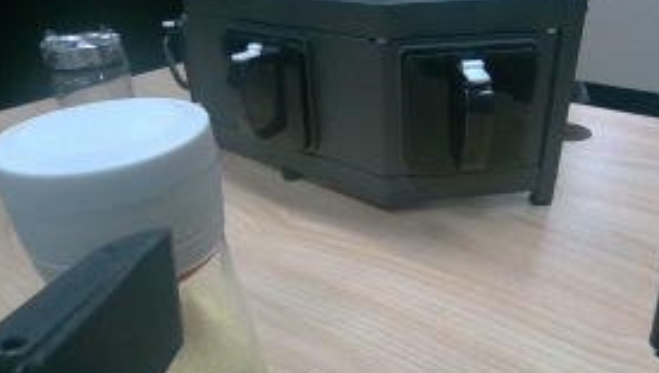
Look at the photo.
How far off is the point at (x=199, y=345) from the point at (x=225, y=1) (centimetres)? 32.2 cm
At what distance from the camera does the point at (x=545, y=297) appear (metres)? 0.289 m
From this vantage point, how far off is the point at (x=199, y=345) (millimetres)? 165 mm
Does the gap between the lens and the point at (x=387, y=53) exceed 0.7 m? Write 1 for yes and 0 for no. 0
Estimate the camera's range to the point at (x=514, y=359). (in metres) 0.247 m
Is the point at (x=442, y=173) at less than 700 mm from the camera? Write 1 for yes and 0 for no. 1
